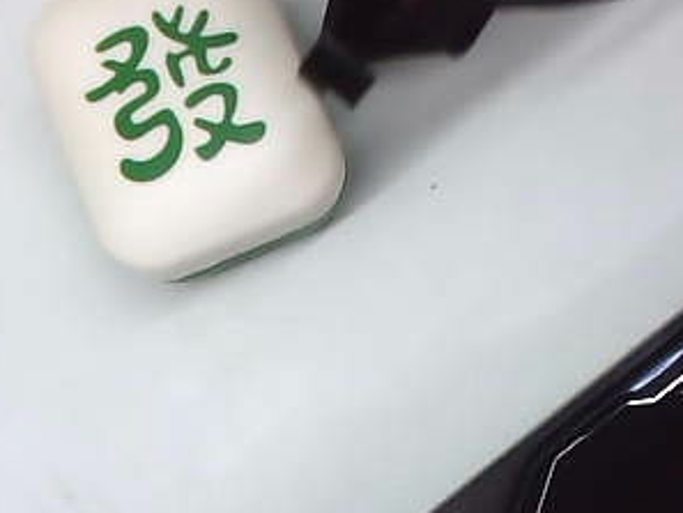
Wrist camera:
(1) Which is the closer of the two, the spot at (479, 42) or the spot at (157, 10)?
Solution: The spot at (157, 10).
(2) Let me check the distance from the spot at (157, 10) to the spot at (346, 146).
Solution: ~90 millimetres.
(3) Please tell me the depth of the spot at (431, 435) as seen from the camera.
Solution: ~379 millimetres.
(4) Does the spot at (93, 19) sit beyond the 900 millimetres mark from the camera? (Y/N)
Solution: N.
(5) Depth reading at the spot at (346, 486)?
Solution: ~379 millimetres.
(6) Estimate the camera's range to the spot at (346, 146).
Solution: ~395 millimetres.
